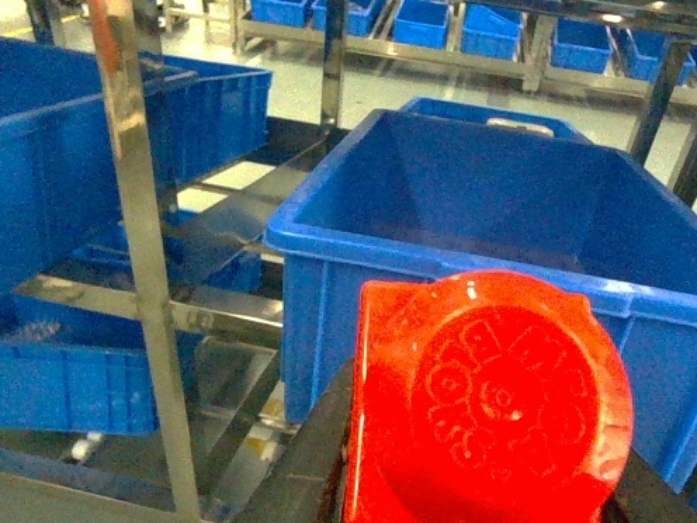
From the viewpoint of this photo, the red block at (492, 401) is 64 millimeters away.
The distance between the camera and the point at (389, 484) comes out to 70 millimeters.
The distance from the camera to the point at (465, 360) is 65 millimeters.
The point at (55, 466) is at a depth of 913 millimeters.
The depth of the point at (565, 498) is 59 millimeters.
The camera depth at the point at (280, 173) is 961 millimeters.
